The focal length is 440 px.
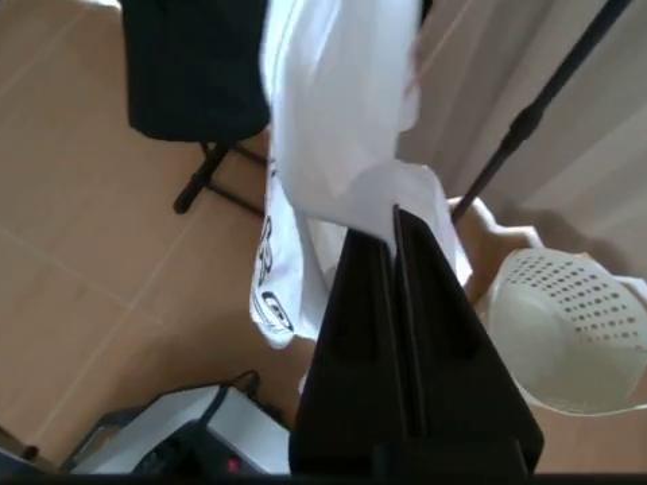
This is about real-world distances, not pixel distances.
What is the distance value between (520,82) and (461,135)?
263mm

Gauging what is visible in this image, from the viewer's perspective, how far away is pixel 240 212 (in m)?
1.43

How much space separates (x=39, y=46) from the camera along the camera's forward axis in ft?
5.35

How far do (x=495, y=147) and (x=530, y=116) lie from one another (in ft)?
1.92

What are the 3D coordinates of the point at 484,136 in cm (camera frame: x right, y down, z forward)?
(40.9, -26.7, 105.9)

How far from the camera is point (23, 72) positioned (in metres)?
1.59

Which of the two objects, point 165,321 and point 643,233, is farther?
point 165,321

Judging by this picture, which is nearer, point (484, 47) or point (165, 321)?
point (484, 47)

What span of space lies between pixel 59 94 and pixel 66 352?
894mm

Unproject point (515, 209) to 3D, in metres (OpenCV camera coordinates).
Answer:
(0.603, -0.103, 1.303)

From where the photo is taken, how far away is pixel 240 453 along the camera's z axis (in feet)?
3.13

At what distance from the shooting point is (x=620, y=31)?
0.69 metres

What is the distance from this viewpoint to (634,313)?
1.00 metres

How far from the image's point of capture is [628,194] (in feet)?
3.17

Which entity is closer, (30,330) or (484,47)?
(484,47)

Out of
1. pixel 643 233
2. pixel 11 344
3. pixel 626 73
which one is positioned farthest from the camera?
pixel 11 344

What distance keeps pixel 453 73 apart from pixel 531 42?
223 millimetres

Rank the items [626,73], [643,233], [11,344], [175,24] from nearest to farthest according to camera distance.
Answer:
[175,24] < [626,73] < [643,233] < [11,344]

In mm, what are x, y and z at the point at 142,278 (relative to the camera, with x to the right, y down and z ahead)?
(-546, 109, 1355)

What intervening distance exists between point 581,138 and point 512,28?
30.6cm

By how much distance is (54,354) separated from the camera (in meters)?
1.28

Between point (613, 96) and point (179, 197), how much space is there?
121.3cm

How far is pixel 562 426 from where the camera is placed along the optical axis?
3.891 feet
